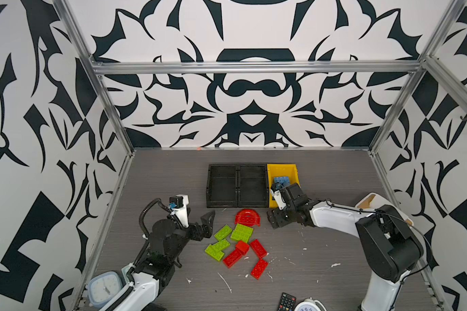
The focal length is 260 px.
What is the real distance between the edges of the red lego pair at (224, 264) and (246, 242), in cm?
10.7
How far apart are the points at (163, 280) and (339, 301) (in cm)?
55.1
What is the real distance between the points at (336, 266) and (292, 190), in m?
0.331
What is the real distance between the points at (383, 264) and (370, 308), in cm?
21.1
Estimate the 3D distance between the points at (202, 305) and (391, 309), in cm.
52.1
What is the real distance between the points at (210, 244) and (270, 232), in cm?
22.4
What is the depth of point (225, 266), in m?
0.877
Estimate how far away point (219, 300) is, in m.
0.818
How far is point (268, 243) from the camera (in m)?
0.933
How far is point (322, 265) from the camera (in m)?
0.885
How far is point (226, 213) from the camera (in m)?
1.017
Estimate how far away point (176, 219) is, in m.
0.699
